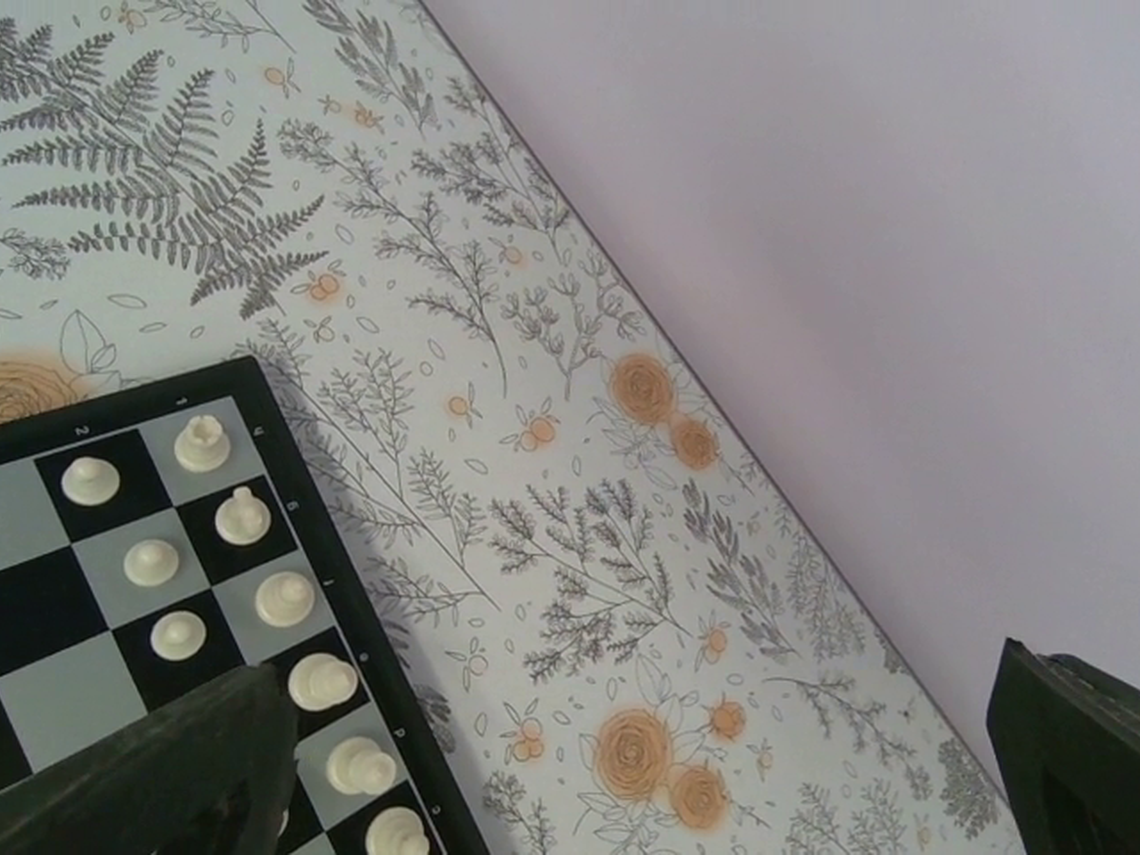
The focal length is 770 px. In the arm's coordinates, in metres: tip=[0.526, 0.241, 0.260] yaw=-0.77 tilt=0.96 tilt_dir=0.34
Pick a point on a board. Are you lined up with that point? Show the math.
Board: pixel (24, 667)
Spot straight below the gripper: (332, 724)
Error right in the picture ≈ -0.095 m
Error up in the picture ≈ 0.016 m
Picture right, in the arm's axes = (cos(yaw), sin(yaw)) = (cos(-0.77), sin(-0.77)) = (0.718, -0.696)
Picture up, in the arm's axes = (-sin(yaw), cos(yaw)) = (0.696, 0.718)
Move = error right · picture right + error up · picture up = -0.095 · (0.718, -0.696) + 0.016 · (0.696, 0.718) = (-0.057, 0.078) m
New position = tip + move = (0.526, 0.241) + (-0.057, 0.078) = (0.469, 0.319) m
Distance to move = √((-0.057)² + 0.078²) = 0.097 m
Lined up (within 0.02 m)? 0.097 ≥ 0.02, so no
